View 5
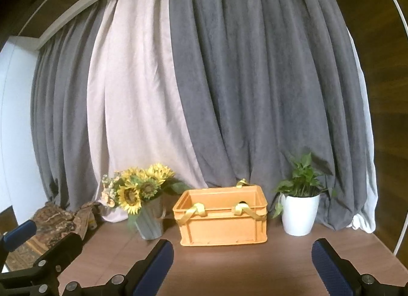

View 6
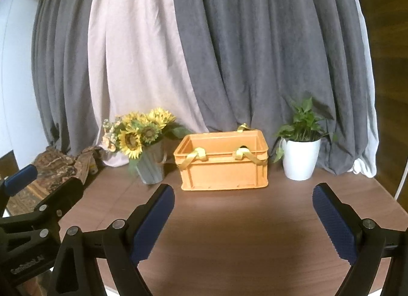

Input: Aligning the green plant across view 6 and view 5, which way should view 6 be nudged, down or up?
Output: Down.
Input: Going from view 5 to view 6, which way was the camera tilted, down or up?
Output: Down.
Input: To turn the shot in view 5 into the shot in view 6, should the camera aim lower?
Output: Yes.
